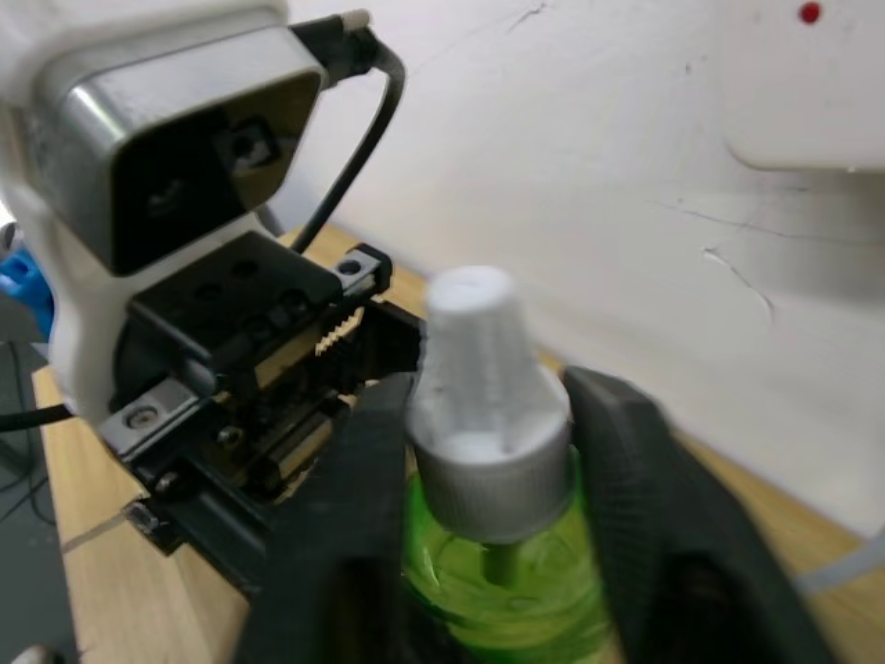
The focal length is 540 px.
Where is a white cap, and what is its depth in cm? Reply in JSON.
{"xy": [487, 408], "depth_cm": 8.1}
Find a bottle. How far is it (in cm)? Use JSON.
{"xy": [499, 554], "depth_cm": 9.2}
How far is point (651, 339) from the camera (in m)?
0.271
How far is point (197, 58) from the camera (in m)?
0.079
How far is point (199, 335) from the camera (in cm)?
10.9
